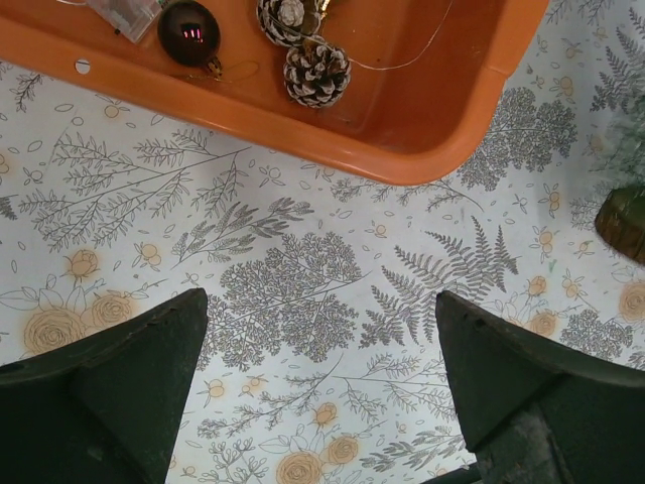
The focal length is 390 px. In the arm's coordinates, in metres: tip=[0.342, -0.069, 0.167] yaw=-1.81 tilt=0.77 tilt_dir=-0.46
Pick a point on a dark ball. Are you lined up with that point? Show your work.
Dark ball: pixel (188, 29)
Spot straight below the gripper: (277, 246)
Error right in the image ≈ -0.057 m
Error up in the image ≈ 0.135 m
Image right, in the arm's axes = (cos(yaw), sin(yaw)) = (cos(-1.81), sin(-1.81)) = (-0.237, -0.972)
Image up, in the arm's axes = (-sin(yaw), cos(yaw)) = (0.972, -0.237)
Move = error right · image right + error up · image up = -0.057 · (-0.237, -0.972) + 0.135 · (0.972, -0.237) = (0.145, 0.023) m
Target = tip + move = (0.342, -0.069) + (0.145, 0.023) = (0.487, -0.046) m
Length of the move = √(0.145² + 0.023²) = 0.147 m
Lined up (within 0.02 m)? 0.147 ≥ 0.02, so no
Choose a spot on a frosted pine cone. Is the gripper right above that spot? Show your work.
Frosted pine cone: pixel (316, 68)
Spot straight below the gripper: (277, 246)
Error right in the image ≈ 0.018 m
Error up in the image ≈ 0.115 m
Image right, in the arm's axes = (cos(yaw), sin(yaw)) = (cos(-1.81), sin(-1.81)) = (-0.237, -0.972)
Image up, in the arm's axes = (-sin(yaw), cos(yaw)) = (0.972, -0.237)
Move = error right · image right + error up · image up = 0.018 · (-0.237, -0.972) + 0.115 · (0.972, -0.237) = (0.108, -0.045) m
Target = tip + move = (0.342, -0.069) + (0.108, -0.045) = (0.450, -0.114) m
Length of the move = √(0.108² + (-0.045)²) = 0.117 m
Lined up (within 0.02 m)? 0.117 ≥ 0.02, so no
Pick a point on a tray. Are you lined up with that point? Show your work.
Tray: pixel (404, 125)
Spot straight below the gripper: (277, 246)
Error right in the image ≈ 0.075 m
Error up in the image ≈ 0.083 m
Image right, in the arm's axes = (cos(yaw), sin(yaw)) = (cos(-1.81), sin(-1.81)) = (-0.237, -0.972)
Image up, in the arm's axes = (-sin(yaw), cos(yaw)) = (0.972, -0.237)
Move = error right · image right + error up · image up = 0.075 · (-0.237, -0.972) + 0.083 · (0.972, -0.237) = (0.063, -0.093) m
Target = tip + move = (0.342, -0.069) + (0.063, -0.093) = (0.405, -0.162) m
Length of the move = √(0.063² + (-0.093)²) = 0.112 m
Lined up (within 0.02 m)? 0.112 ≥ 0.02, so no
